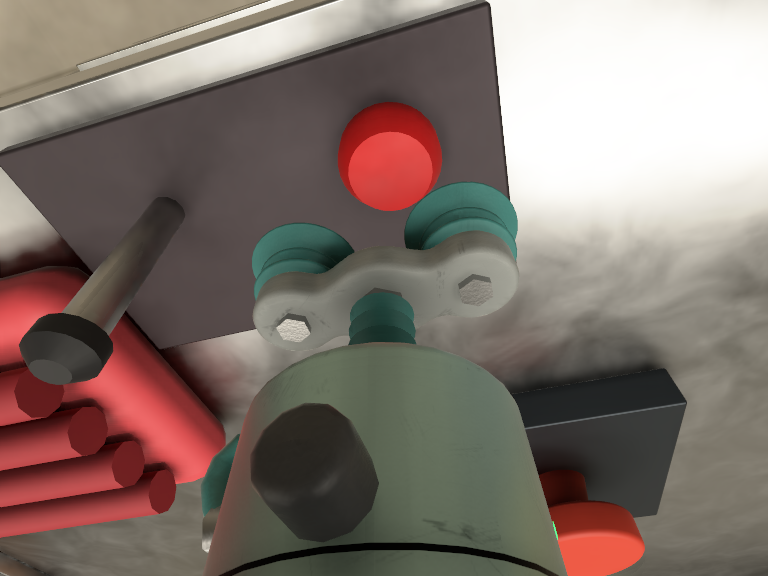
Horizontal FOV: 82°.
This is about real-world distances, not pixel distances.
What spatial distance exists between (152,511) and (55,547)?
343 millimetres

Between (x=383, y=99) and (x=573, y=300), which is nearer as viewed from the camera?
(x=383, y=99)

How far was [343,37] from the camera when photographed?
0.583 ft

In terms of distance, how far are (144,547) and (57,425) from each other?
1.160ft

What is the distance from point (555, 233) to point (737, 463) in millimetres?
328

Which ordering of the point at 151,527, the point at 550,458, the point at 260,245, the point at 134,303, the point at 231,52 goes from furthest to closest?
1. the point at 151,527
2. the point at 550,458
3. the point at 134,303
4. the point at 231,52
5. the point at 260,245

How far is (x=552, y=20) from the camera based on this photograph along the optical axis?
175mm

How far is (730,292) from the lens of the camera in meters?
0.266

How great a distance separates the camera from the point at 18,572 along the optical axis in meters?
0.502

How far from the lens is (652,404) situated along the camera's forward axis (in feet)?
0.953

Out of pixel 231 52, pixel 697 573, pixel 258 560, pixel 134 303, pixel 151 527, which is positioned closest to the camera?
pixel 258 560

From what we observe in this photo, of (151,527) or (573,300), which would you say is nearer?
(573,300)

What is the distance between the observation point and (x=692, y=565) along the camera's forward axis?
548mm

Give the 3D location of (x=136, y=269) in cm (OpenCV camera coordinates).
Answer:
(-9.6, -0.7, 17.2)

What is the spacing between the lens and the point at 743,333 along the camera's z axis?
0.947ft

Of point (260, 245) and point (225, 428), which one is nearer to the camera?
point (260, 245)

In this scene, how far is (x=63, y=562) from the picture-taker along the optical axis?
0.515m

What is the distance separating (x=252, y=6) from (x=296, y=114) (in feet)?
1.096

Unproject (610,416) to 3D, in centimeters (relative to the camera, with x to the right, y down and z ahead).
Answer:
(15.0, 8.5, 29.4)

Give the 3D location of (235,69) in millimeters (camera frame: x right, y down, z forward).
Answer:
(-62, -91, 185)

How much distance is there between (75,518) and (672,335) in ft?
1.303

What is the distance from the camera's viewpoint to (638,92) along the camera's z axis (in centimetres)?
19.3

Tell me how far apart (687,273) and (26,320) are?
1.151 feet
